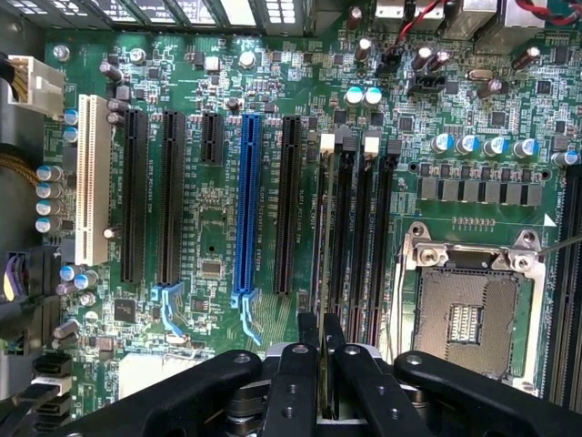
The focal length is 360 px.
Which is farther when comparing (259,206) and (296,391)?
(259,206)

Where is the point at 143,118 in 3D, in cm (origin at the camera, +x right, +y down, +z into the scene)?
(-7.6, -5.4, 18.5)

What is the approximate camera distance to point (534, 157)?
0.179m

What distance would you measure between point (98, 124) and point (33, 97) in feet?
0.099

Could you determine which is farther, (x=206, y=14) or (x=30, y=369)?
(x=30, y=369)

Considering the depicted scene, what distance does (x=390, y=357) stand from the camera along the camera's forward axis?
0.617 ft

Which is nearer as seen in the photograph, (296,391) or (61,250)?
(296,391)

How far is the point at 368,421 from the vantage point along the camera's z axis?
0.246 feet

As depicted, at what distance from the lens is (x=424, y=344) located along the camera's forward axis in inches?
7.33

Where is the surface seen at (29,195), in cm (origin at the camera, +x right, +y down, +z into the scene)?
(-14.1, -1.5, 19.2)

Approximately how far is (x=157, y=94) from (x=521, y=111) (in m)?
0.187

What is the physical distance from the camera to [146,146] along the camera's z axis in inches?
7.46

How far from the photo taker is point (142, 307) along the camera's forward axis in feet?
0.644

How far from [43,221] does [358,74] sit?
0.182 metres

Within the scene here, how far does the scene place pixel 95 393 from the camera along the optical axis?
201 millimetres

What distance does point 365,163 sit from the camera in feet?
0.573

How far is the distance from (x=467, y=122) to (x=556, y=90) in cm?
4.6
